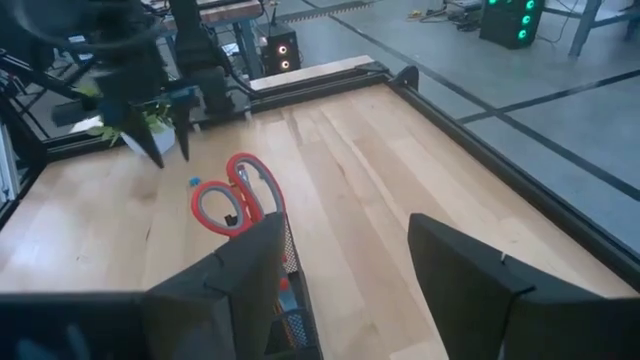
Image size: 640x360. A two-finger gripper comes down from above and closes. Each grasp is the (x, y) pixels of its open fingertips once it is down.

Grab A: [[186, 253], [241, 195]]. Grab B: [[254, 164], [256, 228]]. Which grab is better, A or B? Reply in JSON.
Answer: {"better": "B", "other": "finger_hits_object"}

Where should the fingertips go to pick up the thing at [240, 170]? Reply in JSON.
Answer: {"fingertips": [[190, 232], [277, 173]]}

